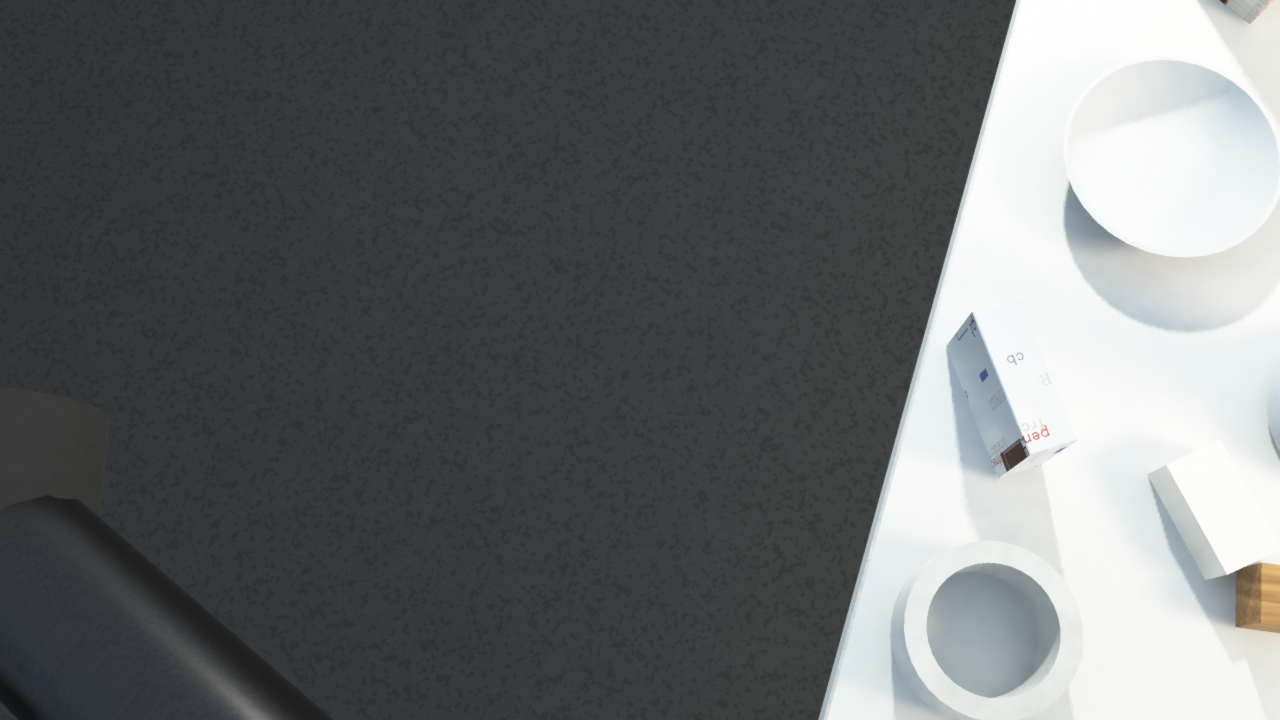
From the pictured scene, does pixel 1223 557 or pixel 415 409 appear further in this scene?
pixel 415 409

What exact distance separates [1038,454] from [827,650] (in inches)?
39.94

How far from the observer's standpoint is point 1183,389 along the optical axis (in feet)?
2.707

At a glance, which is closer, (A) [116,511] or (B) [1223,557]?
(B) [1223,557]

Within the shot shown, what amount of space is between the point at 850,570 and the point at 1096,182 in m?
0.966

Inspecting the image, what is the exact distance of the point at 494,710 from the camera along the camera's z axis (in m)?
1.698

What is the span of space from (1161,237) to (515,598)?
110.1 centimetres

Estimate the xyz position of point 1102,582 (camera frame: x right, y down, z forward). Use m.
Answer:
(0.282, 0.136, 0.794)

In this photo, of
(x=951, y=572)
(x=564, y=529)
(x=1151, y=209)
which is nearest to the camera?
(x=951, y=572)

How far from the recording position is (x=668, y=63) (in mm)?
1941

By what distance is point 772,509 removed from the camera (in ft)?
5.776

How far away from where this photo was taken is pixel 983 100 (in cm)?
191.5

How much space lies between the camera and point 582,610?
1730mm

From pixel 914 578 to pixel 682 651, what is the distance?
3.241 ft

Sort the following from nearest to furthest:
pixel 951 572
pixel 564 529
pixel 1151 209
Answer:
pixel 951 572 < pixel 1151 209 < pixel 564 529

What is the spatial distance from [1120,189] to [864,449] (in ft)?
3.122

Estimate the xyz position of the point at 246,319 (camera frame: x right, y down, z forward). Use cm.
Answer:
(-55.9, -5.8, 184.8)

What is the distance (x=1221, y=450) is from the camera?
0.782 metres

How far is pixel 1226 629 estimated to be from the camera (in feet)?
2.576

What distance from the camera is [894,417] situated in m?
1.791

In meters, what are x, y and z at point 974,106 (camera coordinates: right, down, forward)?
(0.492, -0.373, 1.912)

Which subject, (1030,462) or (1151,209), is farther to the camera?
(1151,209)

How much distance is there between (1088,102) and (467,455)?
1118 millimetres
